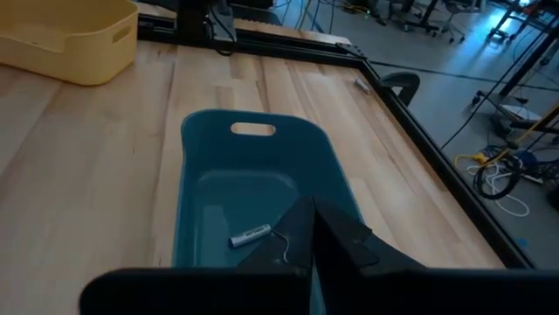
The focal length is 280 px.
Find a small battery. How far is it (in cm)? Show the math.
Location: (253, 234)
Endpoints: (229, 244), (270, 227)
Size in pixels = sqrt((270 - 229)**2 + (244 - 227)**2) = 44 px
Real size ~ 4.3 cm
Distance from the camera = focal length * real size / size in pixels = 280 * 4.3 / 44 = 27.4 cm
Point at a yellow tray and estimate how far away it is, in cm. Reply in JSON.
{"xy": [68, 40], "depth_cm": 32.9}
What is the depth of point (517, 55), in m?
3.873
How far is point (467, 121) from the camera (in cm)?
236.6
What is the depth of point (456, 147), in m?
2.045
